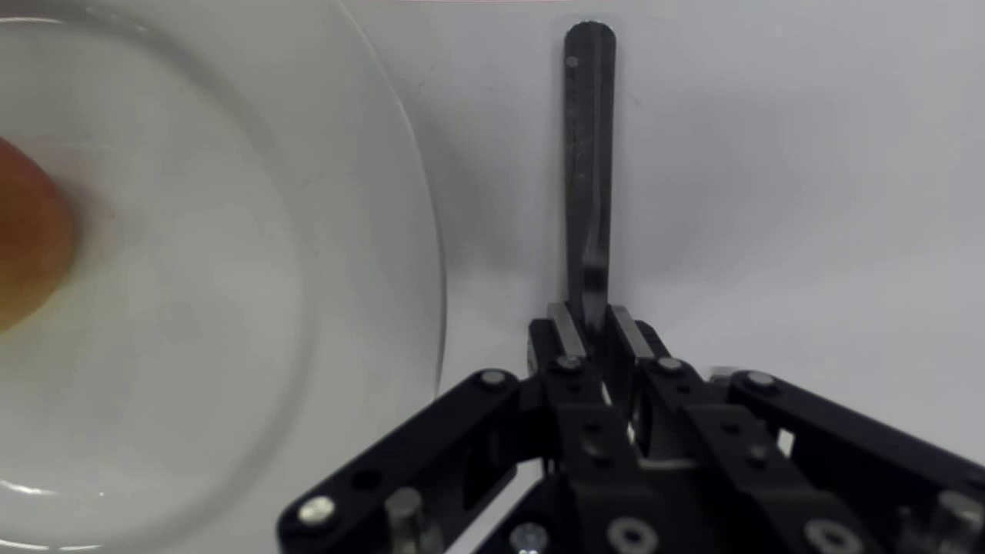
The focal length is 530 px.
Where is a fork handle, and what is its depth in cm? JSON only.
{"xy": [590, 155], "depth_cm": 15.7}
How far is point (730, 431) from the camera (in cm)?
9.5
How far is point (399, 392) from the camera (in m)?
0.15
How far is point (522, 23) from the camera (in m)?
0.16
